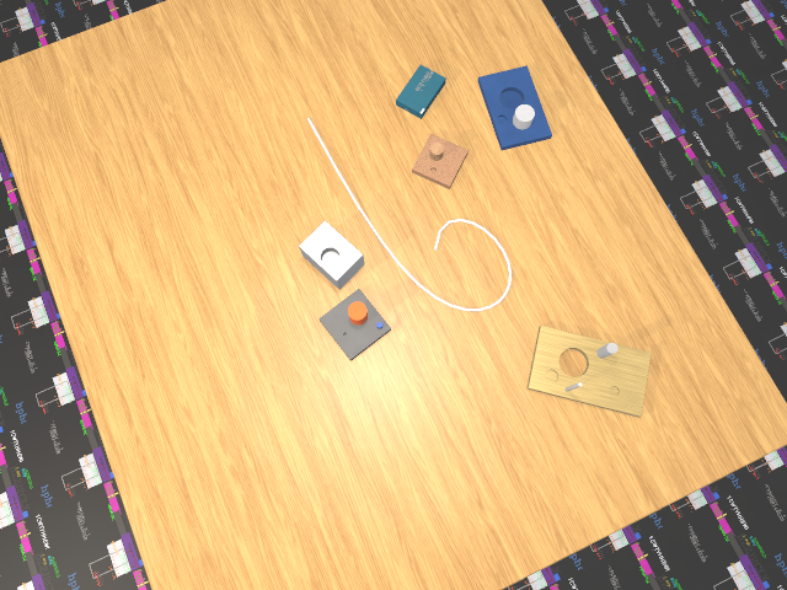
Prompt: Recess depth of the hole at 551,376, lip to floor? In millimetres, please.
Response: about 5 mm

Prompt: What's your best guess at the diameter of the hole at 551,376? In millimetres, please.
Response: about 20 mm

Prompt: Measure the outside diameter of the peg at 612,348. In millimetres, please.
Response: about 16 mm

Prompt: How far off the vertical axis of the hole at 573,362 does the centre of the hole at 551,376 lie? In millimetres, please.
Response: about 41 mm

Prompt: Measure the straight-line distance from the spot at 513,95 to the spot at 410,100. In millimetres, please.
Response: about 179 mm

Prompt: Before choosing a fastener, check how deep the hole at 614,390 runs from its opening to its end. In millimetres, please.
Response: about 4 mm

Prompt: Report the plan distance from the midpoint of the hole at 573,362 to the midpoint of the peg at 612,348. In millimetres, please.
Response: about 46 mm

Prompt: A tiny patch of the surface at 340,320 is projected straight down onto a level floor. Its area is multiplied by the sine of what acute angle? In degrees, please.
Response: about 90°

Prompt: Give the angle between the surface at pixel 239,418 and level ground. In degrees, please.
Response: about 0°

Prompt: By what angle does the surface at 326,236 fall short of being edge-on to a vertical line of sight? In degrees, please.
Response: about 90°

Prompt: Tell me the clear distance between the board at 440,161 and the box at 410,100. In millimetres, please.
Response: about 36 mm

